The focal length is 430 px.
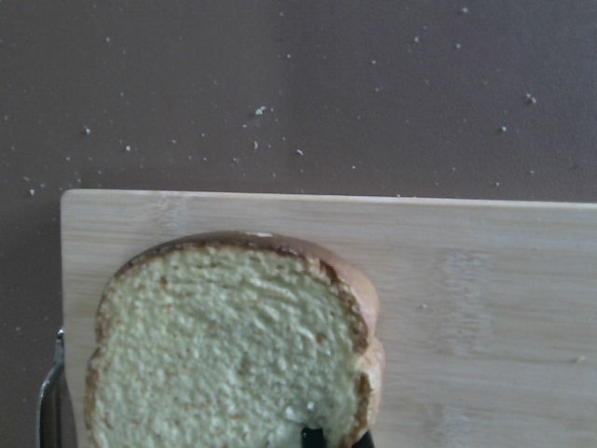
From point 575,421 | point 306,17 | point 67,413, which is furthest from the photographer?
point 67,413

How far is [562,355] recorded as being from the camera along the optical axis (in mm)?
147

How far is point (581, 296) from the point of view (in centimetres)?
14.4

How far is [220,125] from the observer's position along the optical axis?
0.18 m

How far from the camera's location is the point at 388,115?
169 millimetres

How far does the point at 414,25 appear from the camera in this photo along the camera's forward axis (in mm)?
165

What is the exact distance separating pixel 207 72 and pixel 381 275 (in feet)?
0.36

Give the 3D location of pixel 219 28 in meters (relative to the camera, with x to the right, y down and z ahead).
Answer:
(-0.034, -0.081, 0.181)

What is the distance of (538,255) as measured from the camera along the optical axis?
0.480 feet

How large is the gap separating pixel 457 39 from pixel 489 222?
0.07 m

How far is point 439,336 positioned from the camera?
155 millimetres

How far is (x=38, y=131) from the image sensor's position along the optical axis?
20.2 cm

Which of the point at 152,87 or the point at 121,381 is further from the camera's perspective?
the point at 152,87

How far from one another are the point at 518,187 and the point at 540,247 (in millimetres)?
26

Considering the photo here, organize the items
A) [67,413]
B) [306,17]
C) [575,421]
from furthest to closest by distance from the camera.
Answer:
[67,413]
[306,17]
[575,421]

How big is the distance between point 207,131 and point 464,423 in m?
0.15

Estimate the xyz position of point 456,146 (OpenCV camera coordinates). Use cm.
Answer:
(6.0, -2.9, 16.5)

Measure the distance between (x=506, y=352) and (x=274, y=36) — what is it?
0.15 metres

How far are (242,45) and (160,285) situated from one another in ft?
0.34

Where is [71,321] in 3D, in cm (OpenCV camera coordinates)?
(-9.9, 4.3, 18.6)

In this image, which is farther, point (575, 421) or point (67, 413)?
point (67, 413)

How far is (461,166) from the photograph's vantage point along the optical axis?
165mm
